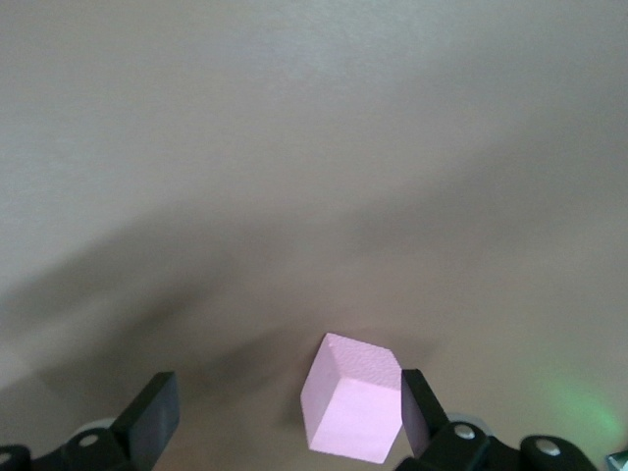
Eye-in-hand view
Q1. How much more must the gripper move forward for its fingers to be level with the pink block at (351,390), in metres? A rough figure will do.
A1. 0.08 metres

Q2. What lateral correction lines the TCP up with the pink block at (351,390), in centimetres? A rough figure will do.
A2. 4 centimetres to the right

